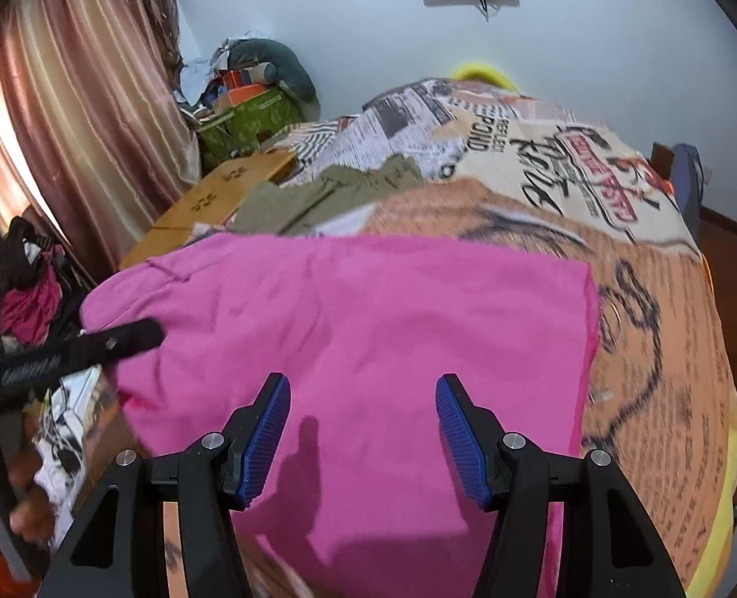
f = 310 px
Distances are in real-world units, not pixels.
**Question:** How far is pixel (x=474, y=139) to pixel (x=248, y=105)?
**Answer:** 4.2ft

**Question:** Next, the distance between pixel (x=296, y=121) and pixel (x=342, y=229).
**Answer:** 5.3ft

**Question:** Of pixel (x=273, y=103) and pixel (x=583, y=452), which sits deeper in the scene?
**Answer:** pixel (x=273, y=103)

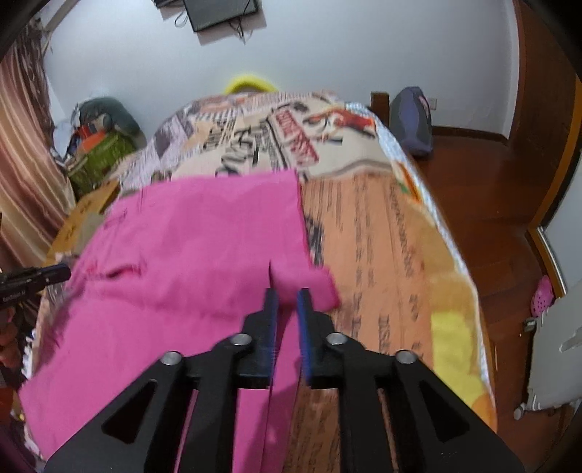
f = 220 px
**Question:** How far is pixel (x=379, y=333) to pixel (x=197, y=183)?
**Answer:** 1.0ft

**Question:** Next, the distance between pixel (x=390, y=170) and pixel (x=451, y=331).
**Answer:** 0.8ft

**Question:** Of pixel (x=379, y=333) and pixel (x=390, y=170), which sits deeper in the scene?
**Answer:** pixel (x=390, y=170)

